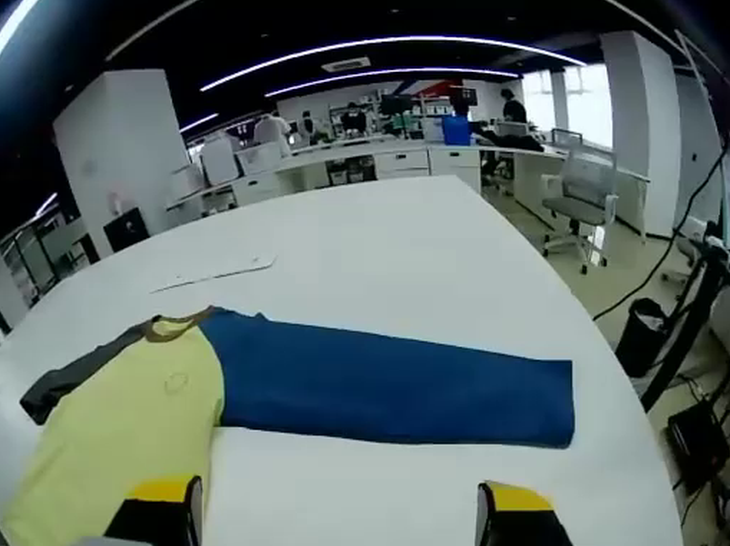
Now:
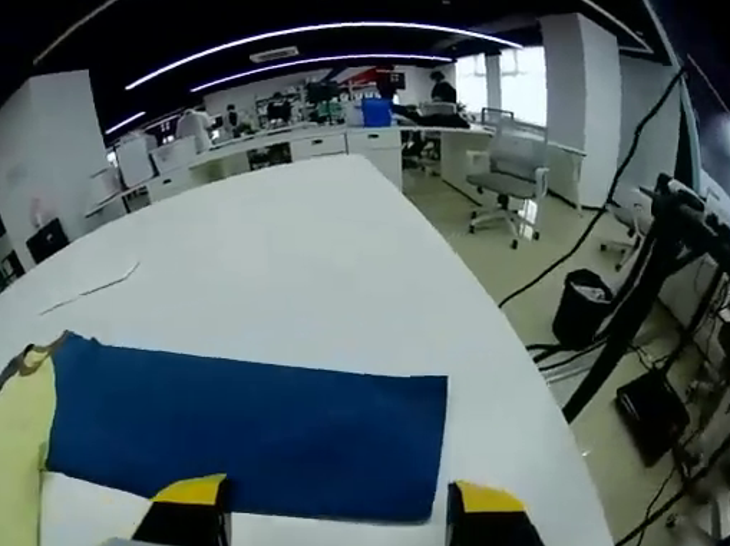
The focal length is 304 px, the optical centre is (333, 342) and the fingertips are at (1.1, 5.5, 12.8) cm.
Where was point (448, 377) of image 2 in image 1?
[572, 362]
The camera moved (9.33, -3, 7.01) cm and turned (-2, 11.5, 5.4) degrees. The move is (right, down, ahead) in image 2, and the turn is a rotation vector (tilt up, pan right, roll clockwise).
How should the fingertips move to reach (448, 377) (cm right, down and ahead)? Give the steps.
Same point in image 1: (572, 362)
Lens distortion: significant, but it mostly cancels in the depth
Without the rotation = (572, 362) rotated by (2, -11.5, -5.4) degrees = (486, 332)
Parallax in y = 332 - 377 = -45 px
Pixels from centre = 332 - 342 = -10 px
Depth = (focal length · move down - pixels from centre · move ahead) / parallax = (304 · (-3) - (-10) · 7.01) / (-45) = (-912 - (-70.1)) / (-45) = -841.9 / (-45) = 18.7 cm
Right of the camera ≈ 7.4 cm
Down from the camera ≈ 2.3 cm
From the fingertips = (right, down, depth) - fingertips = (7.4, 2.3, 18.7) - (1.1, 5.5, 12.8) = (6.3, -3.2, 5.9) cm
Between the fingers? no
